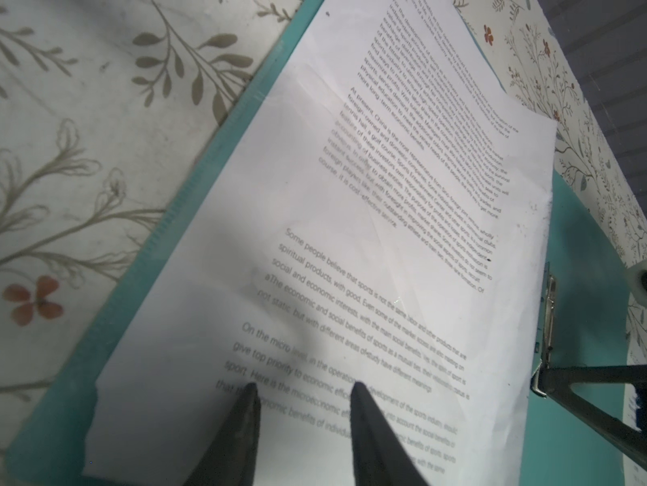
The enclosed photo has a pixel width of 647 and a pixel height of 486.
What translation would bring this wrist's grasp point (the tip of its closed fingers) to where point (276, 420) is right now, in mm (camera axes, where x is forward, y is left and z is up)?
(8, 10, -11)

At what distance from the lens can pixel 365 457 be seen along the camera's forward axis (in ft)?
0.245

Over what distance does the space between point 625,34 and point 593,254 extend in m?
0.270

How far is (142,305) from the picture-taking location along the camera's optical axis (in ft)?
0.265

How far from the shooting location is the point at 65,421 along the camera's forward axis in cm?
6.8

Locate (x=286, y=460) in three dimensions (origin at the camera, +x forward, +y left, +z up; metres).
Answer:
(0.102, 0.014, -0.077)

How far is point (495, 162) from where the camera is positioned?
215mm

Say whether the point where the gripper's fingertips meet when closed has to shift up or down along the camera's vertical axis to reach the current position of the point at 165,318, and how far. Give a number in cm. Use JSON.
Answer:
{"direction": "up", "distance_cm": 2.8}

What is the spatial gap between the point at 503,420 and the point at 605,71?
0.491 meters

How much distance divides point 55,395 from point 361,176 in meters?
0.133

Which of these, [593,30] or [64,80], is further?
[593,30]

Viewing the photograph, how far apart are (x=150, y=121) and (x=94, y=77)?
0.060 ft

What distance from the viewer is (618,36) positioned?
37.7cm

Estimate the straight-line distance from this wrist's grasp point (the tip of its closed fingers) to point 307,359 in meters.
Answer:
0.019

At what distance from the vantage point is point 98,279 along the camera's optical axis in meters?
0.075

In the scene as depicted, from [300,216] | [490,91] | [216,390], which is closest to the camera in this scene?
[216,390]

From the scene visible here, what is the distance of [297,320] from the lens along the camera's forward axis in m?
0.110

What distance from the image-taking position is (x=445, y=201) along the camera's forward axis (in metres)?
0.173

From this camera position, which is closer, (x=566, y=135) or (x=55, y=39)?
(x=55, y=39)

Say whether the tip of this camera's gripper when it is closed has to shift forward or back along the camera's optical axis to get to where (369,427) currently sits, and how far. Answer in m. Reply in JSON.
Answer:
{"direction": "back", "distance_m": 0.020}

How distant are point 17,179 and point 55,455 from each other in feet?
0.227

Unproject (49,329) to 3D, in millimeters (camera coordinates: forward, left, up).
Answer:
(68, 74, -22)

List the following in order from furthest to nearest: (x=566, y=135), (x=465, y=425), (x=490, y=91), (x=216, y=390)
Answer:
1. (x=566, y=135)
2. (x=490, y=91)
3. (x=465, y=425)
4. (x=216, y=390)

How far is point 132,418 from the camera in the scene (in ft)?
0.250

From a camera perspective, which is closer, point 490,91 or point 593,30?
point 490,91

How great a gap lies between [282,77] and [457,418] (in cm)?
18.5

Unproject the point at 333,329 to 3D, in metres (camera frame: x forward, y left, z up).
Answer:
(0.119, -0.004, -0.035)
